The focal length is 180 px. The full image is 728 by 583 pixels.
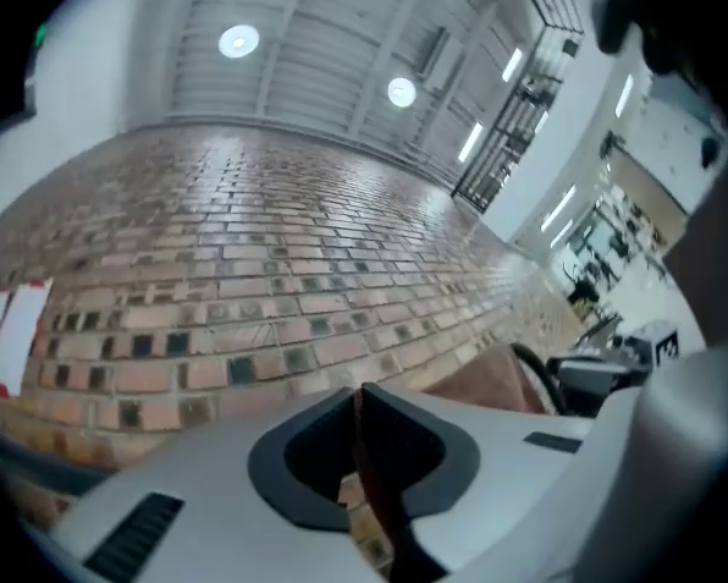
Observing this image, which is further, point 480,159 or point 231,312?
point 480,159

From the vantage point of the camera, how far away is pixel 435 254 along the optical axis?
0.89m

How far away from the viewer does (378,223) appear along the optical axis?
0.85 m

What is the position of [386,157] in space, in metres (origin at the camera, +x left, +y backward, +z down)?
(-0.525, -3.573, -3.004)

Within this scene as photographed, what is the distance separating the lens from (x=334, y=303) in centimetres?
43.4

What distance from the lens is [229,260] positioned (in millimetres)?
383

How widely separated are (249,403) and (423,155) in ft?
18.30

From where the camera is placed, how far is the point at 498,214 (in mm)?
2599

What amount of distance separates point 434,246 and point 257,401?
995 millimetres

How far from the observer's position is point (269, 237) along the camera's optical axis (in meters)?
0.49

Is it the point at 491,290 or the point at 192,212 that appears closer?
the point at 192,212

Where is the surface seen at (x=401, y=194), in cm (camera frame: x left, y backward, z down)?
(-32.9, -148.9, -84.3)

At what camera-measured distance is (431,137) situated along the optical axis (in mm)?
3705

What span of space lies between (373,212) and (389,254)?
0.37 metres

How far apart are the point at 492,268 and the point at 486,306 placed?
64.6cm

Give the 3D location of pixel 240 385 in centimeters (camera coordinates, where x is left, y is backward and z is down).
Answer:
(19.8, -24.2, 15.2)

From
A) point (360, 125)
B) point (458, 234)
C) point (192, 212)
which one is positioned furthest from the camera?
point (360, 125)

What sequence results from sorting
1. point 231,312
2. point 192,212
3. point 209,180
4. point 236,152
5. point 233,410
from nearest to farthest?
point 233,410
point 231,312
point 192,212
point 209,180
point 236,152

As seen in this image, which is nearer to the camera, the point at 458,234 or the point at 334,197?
the point at 334,197

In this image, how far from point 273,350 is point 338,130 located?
4.43 meters

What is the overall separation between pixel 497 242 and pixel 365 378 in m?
2.76

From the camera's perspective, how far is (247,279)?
1.232 feet

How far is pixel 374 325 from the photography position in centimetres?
44.2
